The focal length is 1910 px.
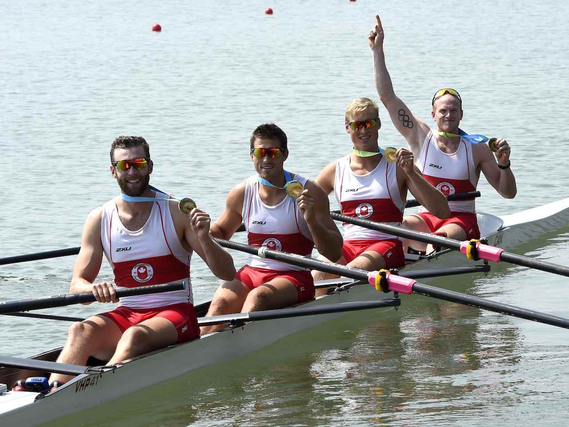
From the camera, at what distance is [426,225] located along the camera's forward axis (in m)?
17.3

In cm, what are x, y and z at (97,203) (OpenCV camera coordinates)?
(-241, -13, 2462)

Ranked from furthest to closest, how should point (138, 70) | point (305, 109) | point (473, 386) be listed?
point (138, 70) → point (305, 109) → point (473, 386)

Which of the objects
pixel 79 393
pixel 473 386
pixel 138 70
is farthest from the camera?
pixel 138 70

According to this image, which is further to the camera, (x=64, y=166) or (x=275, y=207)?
(x=64, y=166)

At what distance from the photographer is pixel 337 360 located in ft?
46.5

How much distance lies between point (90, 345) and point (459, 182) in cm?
689

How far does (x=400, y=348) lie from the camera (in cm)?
1470

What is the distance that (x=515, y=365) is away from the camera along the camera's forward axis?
45.6 ft

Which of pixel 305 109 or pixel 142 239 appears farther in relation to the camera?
pixel 305 109

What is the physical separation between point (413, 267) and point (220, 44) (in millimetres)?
42436

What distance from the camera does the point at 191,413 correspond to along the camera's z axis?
40.0ft

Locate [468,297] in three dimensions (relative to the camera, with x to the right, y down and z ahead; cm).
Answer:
(122, 56, 1263)

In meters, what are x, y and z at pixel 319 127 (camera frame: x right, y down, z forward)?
(0.63, -1.56, 34.63)

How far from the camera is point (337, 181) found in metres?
15.7

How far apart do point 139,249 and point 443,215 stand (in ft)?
13.9

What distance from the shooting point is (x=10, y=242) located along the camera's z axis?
826 inches

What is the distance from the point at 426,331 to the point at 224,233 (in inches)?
91.7

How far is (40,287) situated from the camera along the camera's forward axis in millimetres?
17623

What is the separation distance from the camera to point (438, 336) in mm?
15275

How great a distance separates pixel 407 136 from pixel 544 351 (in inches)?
157

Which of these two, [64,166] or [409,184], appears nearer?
[409,184]

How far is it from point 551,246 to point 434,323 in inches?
203
